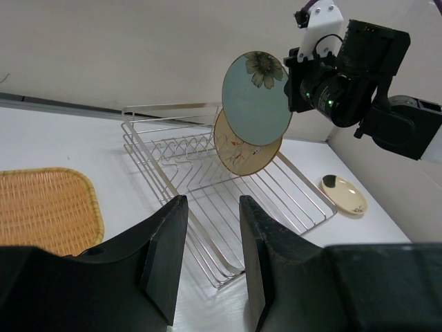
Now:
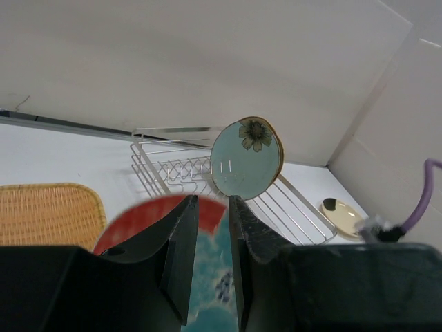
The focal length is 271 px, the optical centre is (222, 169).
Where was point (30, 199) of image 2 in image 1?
[16, 186]
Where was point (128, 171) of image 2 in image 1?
[121, 151]
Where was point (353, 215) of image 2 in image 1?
[353, 192]
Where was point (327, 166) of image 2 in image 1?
[326, 141]
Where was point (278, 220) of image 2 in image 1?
[277, 199]
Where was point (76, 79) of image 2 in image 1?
[58, 54]
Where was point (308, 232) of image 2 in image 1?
[308, 210]
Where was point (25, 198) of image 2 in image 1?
[10, 185]
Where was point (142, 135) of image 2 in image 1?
[133, 114]
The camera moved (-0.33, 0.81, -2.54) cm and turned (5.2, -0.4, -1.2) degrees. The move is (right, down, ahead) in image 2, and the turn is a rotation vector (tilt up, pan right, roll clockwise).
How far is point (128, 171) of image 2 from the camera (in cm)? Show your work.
Same point in image 1: (121, 151)
Lens distortion: small
Corrected for the turn = (121, 151) rotated by (-5.2, 0.4, 1.2) degrees = (124, 174)
Shift in x = 124 - 128 = -4 px, too small to triangulate
Depth: about 63.4 cm
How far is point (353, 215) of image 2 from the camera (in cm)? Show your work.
Same point in image 1: (353, 192)
Lens distortion: small
Corrected for the turn = (353, 192) rotated by (-5.2, 0.4, 1.2) degrees = (356, 220)
Shift in y = 220 - 215 = 5 px, too small to triangulate
Depth: about 83.7 cm
